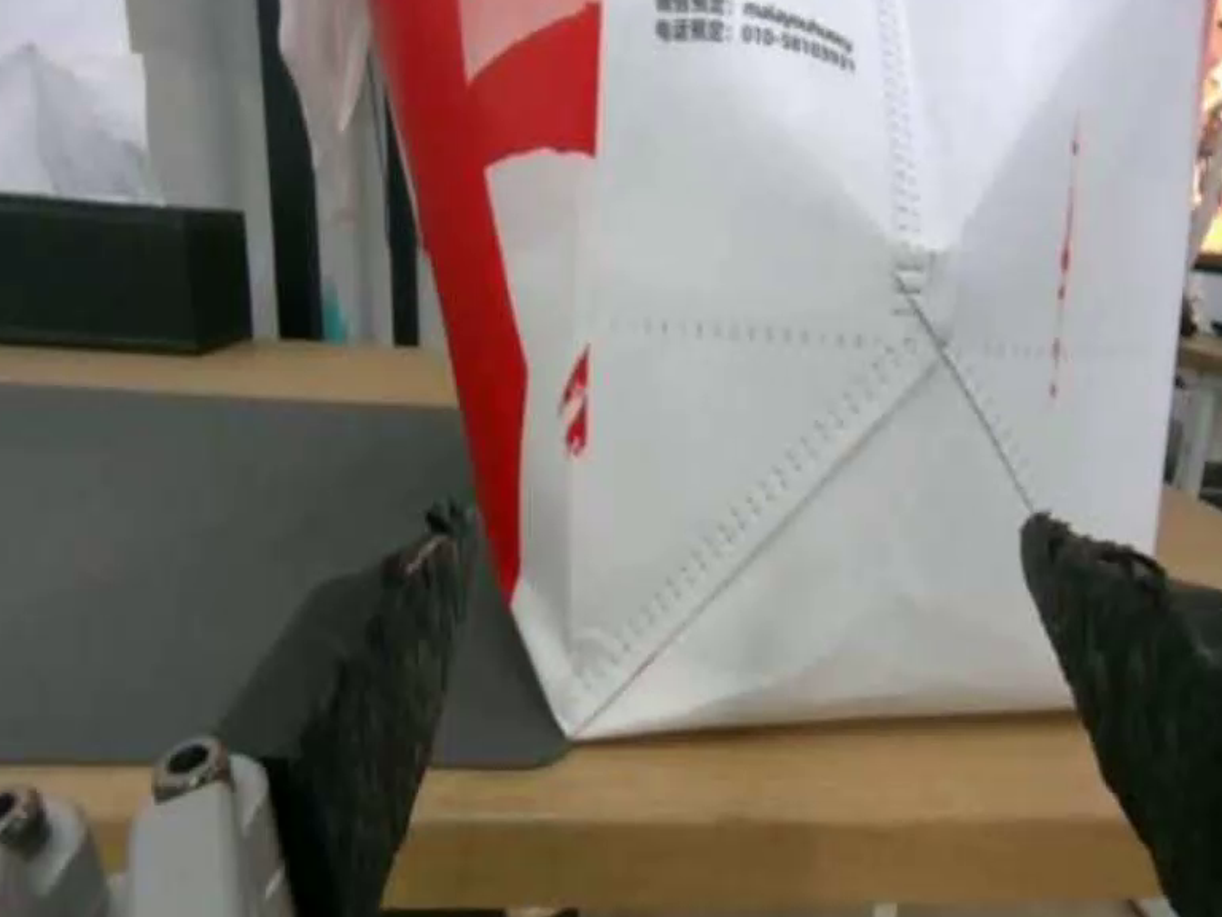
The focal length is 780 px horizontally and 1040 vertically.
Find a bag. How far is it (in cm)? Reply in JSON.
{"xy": [810, 258], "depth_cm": 21.6}
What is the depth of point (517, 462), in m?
0.24
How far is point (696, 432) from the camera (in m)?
0.22
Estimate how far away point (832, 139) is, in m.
0.21
